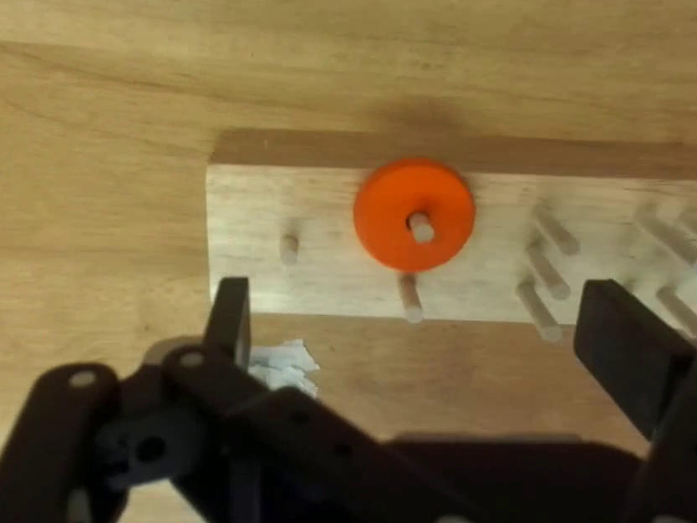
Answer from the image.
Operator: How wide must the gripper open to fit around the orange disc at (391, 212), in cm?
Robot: approximately 3.5 cm
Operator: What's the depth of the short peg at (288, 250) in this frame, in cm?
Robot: approximately 20.1 cm
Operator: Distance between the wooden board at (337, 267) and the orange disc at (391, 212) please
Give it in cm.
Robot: approximately 3.3 cm
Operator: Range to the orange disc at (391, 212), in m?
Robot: approximately 0.185 m
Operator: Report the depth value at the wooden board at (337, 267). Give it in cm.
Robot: approximately 20.8 cm
